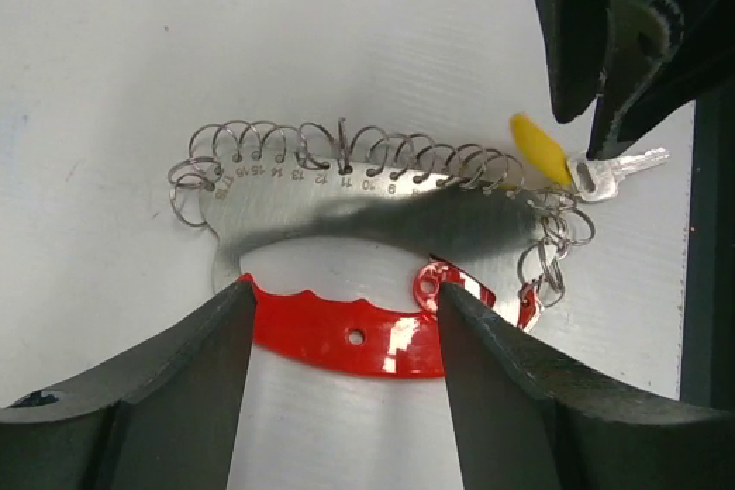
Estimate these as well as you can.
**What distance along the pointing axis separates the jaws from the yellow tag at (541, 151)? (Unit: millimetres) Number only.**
107

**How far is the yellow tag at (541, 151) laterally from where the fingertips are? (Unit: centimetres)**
right 9.4

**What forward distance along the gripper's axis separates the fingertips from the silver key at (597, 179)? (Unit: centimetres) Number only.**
9.6

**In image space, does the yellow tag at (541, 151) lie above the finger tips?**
yes

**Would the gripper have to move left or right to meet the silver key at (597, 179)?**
right

